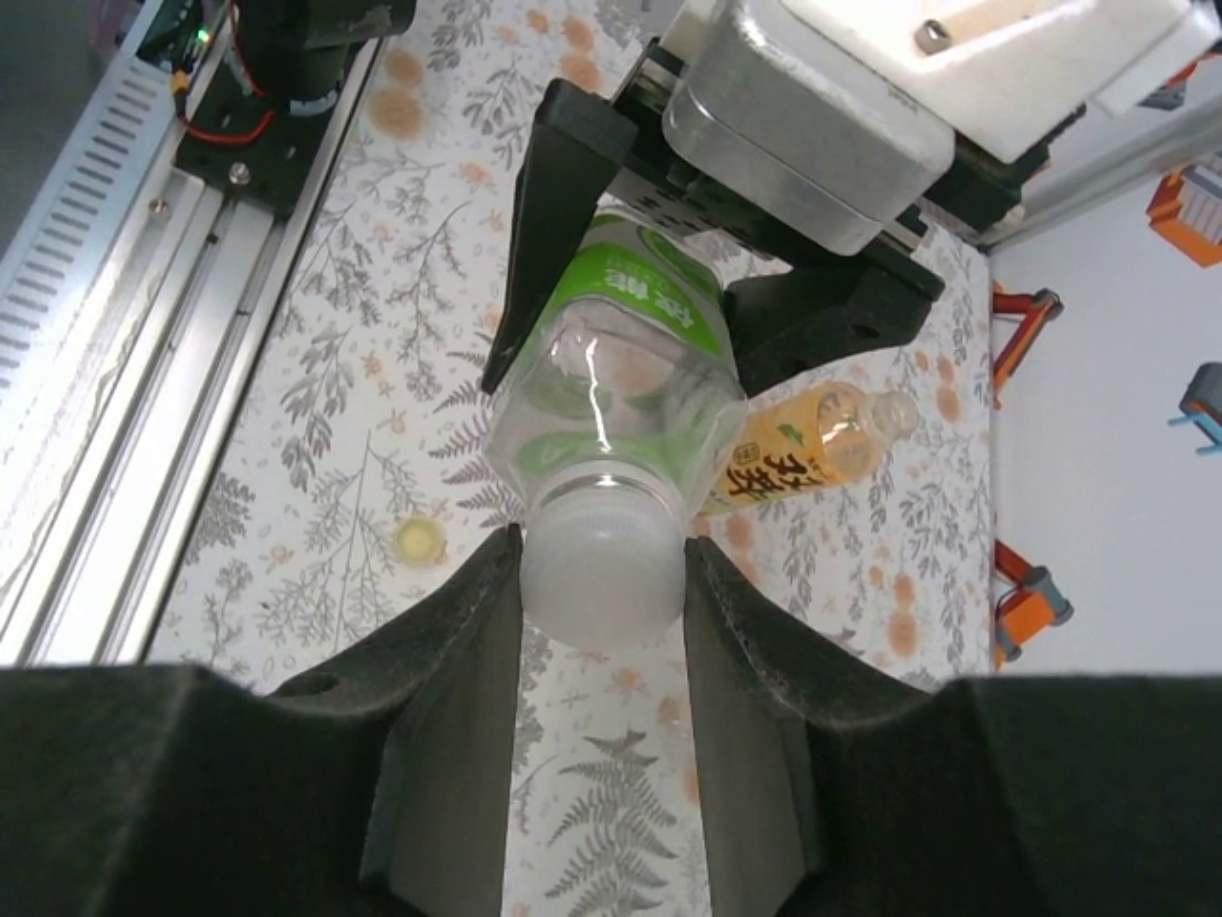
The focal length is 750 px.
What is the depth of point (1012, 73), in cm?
11.0
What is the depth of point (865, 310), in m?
0.183
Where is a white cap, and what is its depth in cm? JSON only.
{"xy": [602, 558], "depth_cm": 14.0}
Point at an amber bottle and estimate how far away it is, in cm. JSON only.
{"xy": [812, 444], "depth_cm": 44.2}
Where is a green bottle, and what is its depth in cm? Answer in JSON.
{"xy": [623, 365], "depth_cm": 18.1}
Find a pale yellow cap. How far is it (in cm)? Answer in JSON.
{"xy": [415, 543], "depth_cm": 47.6}
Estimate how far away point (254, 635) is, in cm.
41.8
